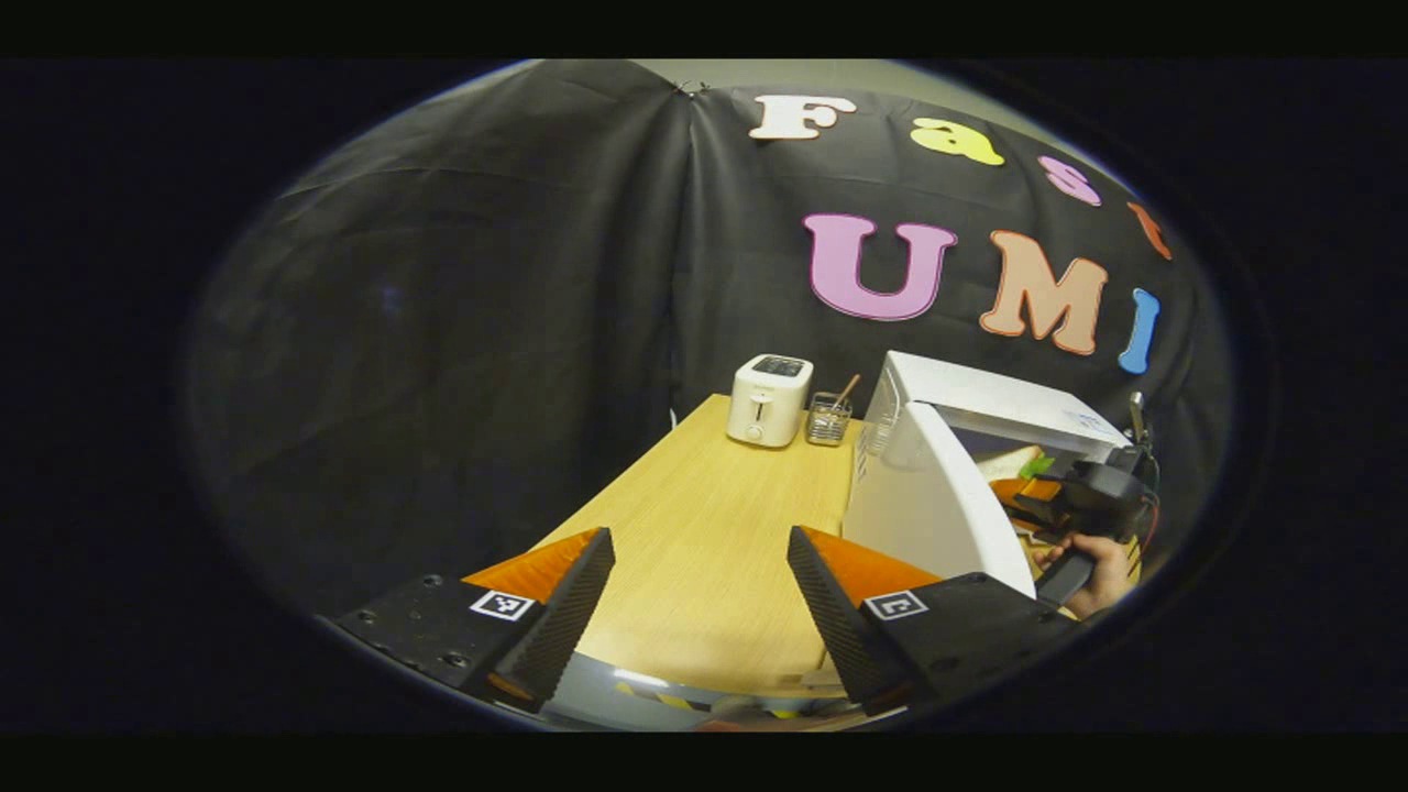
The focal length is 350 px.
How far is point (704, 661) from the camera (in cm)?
23.7
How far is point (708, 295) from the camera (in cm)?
75.1
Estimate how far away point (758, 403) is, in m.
0.58
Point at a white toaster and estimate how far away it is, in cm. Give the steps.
Position in the image: (770, 381)
Endpoints: (731, 391), (803, 407)
Size in the image = √((803 − 731)² + (407 − 391)²) = 74 px
Actual size ≈ 12.8 cm
Depth = focal length × actual size ÷ size in the image = 350 × 12.8 ÷ 74 = 60.5 cm
